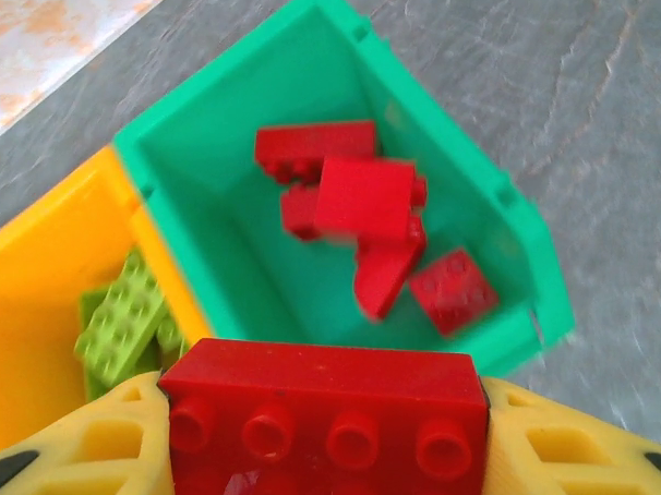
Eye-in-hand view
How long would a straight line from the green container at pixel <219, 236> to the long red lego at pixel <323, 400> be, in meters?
My estimate is 0.154 metres.
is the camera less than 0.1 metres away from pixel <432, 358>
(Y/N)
Y.
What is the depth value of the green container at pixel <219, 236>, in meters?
Looks like 0.210 metres.
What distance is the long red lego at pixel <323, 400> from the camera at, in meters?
The long red lego at pixel <323, 400> sits about 0.069 metres away.
